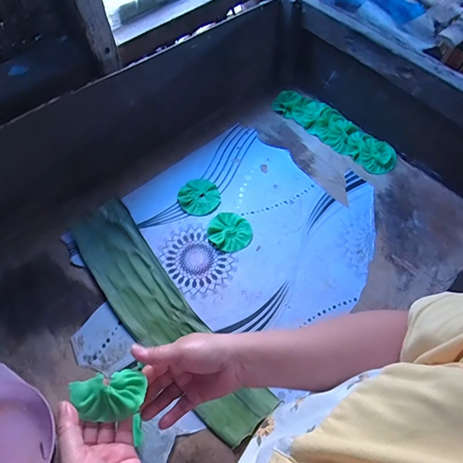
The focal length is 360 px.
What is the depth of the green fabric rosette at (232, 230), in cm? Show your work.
Opposite edges: (206, 232), (252, 232)
True size ≈ 7.9 cm
Size in the image = 252 - 206 = 46 px
Distance from the camera = focal length · true size / size in the image = 360 · 7.9 / 46 = 61.8 cm
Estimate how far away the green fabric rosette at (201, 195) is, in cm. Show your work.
Opposite edges: (177, 197), (220, 197)
True size ≈ 7.8 cm
Size in the image = 220 - 177 = 43 px
Distance from the camera = focal length · true size / size in the image = 360 · 7.8 / 43 = 65.3 cm
